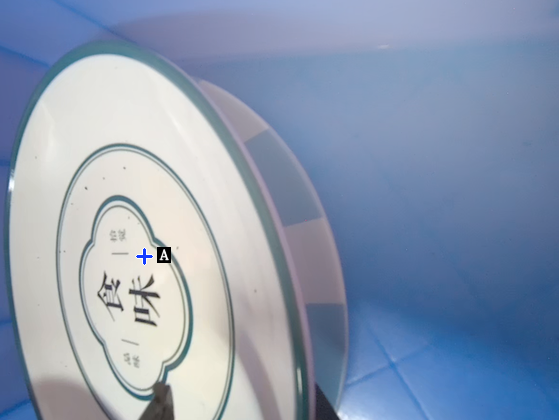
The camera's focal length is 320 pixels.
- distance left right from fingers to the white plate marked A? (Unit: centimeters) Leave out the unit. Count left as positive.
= 3.7
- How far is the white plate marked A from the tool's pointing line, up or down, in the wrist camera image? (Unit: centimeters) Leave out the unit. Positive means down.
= -1.4
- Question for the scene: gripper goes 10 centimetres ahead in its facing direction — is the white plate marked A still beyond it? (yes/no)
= no
